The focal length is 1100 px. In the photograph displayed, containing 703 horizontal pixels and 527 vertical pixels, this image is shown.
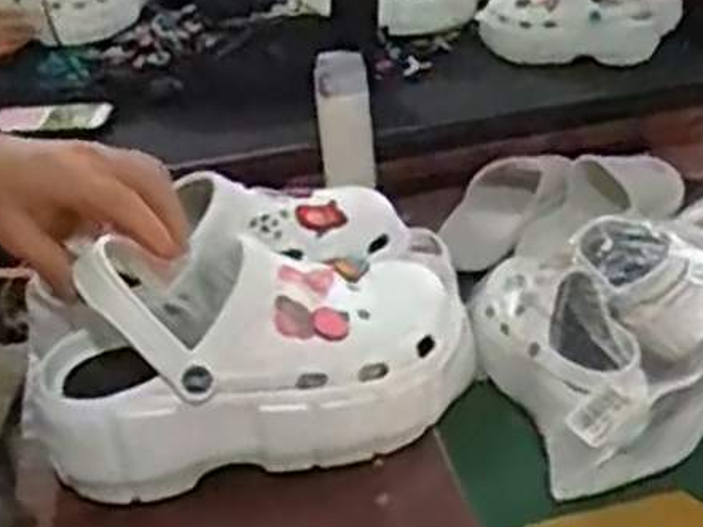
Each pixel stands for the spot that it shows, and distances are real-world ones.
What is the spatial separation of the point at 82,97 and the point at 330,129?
1.294 feet

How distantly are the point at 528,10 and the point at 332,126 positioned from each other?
36.0cm

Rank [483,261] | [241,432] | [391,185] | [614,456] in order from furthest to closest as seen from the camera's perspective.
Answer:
[391,185], [483,261], [614,456], [241,432]

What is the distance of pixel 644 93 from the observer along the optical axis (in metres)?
1.413

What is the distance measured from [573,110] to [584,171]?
106 millimetres

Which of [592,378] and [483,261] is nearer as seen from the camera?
[592,378]

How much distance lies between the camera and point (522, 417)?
1054 millimetres

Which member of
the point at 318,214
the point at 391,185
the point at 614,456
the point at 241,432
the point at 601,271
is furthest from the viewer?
the point at 391,185

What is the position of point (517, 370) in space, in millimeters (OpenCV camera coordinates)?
(155, 100, 1034)

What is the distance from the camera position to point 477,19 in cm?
154.4

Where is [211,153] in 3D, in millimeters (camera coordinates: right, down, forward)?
(-171, -134, 1346)

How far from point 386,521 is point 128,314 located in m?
0.182

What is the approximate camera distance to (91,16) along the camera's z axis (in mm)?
1634

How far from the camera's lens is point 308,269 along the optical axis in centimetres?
63.6

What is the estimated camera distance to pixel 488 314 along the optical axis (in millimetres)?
1079

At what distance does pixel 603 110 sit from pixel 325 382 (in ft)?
2.969

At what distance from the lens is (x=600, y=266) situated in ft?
3.338

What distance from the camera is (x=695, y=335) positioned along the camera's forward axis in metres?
0.961

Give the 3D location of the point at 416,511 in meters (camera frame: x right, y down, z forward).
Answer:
(0.036, 0.136, 0.603)

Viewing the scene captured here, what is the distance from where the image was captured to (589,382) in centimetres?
97.8

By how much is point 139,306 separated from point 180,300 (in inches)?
1.24

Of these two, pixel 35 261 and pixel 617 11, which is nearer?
pixel 35 261

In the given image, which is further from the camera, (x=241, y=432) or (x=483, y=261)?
(x=483, y=261)
